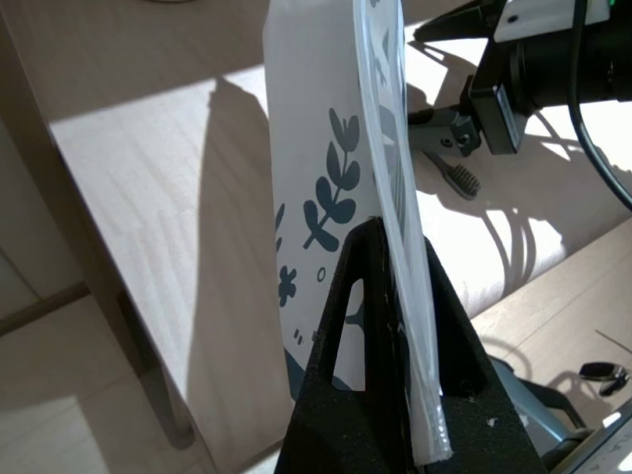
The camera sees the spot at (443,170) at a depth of 33.3 cm.
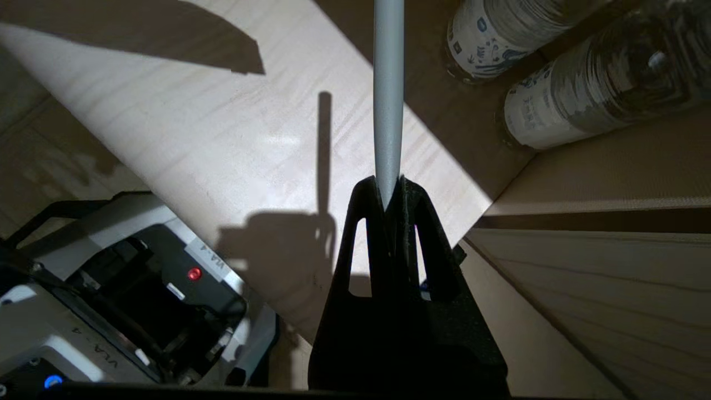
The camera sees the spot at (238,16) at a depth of 29.8 cm.
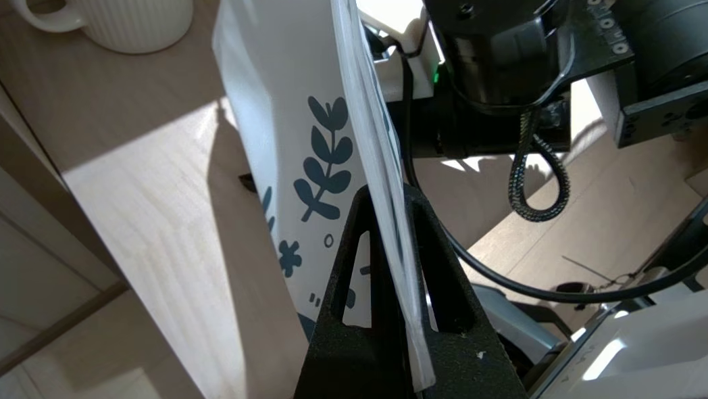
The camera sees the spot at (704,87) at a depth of 20.3 cm.
